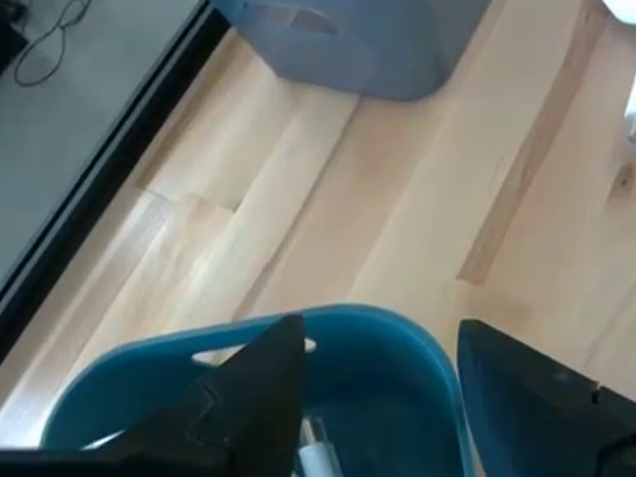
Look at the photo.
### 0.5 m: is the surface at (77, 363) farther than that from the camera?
Nope

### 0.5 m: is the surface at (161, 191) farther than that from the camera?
Nope

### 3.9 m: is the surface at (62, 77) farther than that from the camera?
Nope

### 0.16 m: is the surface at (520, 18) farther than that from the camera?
Yep

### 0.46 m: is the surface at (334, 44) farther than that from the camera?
Nope

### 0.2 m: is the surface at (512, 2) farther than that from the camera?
Yep

